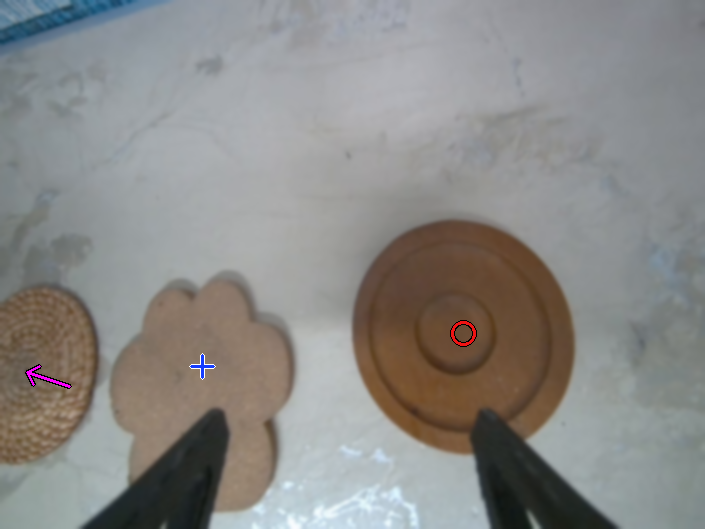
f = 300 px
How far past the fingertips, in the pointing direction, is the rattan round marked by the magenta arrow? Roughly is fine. 89 millimeters.
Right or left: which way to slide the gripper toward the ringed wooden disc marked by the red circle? Right.
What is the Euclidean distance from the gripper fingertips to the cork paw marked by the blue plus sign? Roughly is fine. 123 millimeters.
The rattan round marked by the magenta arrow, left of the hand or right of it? Left.
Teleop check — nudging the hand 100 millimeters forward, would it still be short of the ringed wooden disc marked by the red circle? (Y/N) N.
